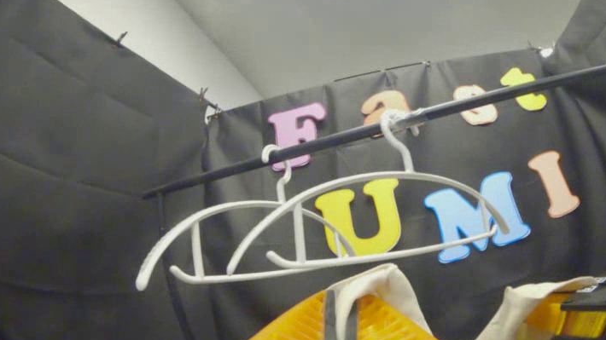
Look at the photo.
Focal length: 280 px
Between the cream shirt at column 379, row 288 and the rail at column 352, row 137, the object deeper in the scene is the rail.
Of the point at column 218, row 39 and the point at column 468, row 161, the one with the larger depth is the point at column 218, row 39.
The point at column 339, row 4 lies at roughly 70.3 inches from the camera.
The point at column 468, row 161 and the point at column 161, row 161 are 45.9 inches apart.
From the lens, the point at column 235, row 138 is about 50.1 inches away.
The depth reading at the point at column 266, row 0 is 69.0 inches.
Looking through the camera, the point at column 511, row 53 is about 34.1 inches away.
